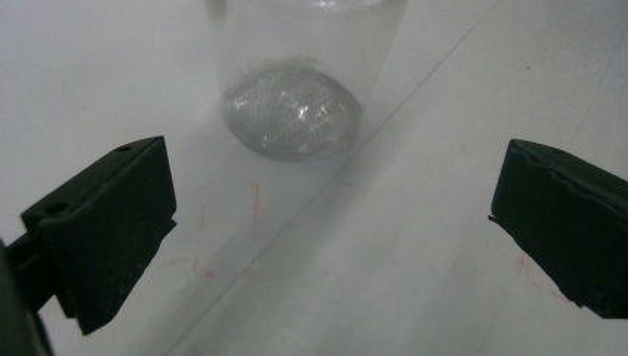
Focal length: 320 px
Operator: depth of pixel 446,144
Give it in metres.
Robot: 0.176
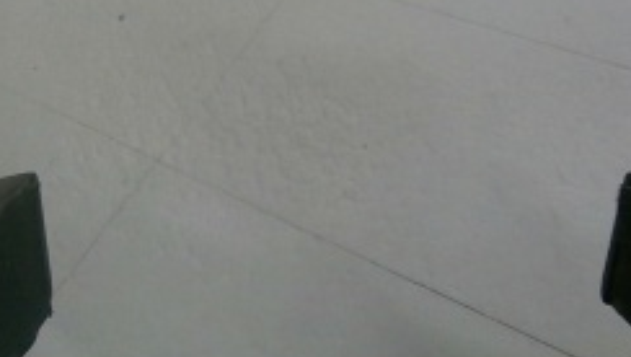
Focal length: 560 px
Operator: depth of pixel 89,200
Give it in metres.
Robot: 0.164
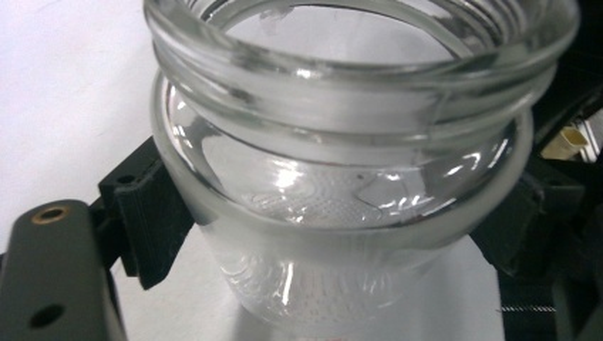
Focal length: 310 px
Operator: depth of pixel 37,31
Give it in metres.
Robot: 0.238
